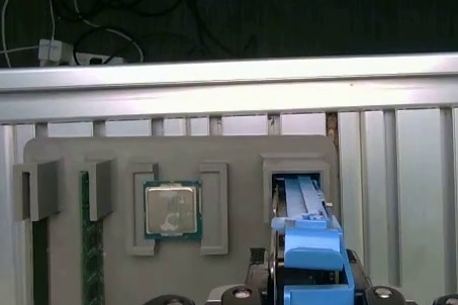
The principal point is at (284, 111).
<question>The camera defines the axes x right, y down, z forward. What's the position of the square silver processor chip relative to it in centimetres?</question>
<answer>(-7.2, 5.8, 25.3)</answer>
